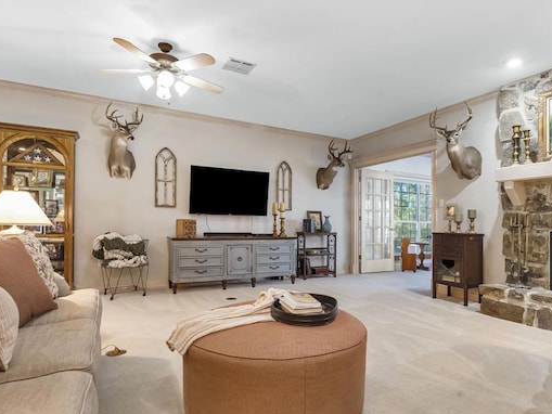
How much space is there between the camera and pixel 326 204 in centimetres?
644

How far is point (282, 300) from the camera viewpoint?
183 centimetres

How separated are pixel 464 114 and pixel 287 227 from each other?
3.23 metres

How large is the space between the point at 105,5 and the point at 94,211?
280 centimetres

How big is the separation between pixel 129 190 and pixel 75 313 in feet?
10.7

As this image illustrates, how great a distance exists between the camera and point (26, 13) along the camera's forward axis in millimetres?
2893

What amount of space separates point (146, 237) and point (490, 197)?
462 centimetres

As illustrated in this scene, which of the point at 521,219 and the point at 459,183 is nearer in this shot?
the point at 521,219

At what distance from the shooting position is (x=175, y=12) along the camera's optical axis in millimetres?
2778

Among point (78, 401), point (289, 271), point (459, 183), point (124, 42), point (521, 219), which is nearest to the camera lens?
point (78, 401)

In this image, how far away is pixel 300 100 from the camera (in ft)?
15.2

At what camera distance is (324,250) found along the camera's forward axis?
6.13 meters

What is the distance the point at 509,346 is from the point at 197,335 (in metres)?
2.51

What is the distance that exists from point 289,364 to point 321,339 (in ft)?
0.71

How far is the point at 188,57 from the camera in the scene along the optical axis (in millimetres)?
3314

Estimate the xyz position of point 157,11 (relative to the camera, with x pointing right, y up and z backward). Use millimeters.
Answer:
(-912, 1524, -2773)

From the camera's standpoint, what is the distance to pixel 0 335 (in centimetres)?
124

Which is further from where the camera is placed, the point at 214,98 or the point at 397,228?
the point at 397,228

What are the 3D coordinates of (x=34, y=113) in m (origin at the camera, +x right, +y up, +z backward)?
(-3.00, 1.17, -4.51)

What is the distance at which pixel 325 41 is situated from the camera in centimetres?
313

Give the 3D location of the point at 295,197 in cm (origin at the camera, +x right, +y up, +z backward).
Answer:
(36, 16, -615)

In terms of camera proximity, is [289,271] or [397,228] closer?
[289,271]

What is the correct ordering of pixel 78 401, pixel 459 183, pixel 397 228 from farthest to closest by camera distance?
pixel 397 228 > pixel 459 183 > pixel 78 401
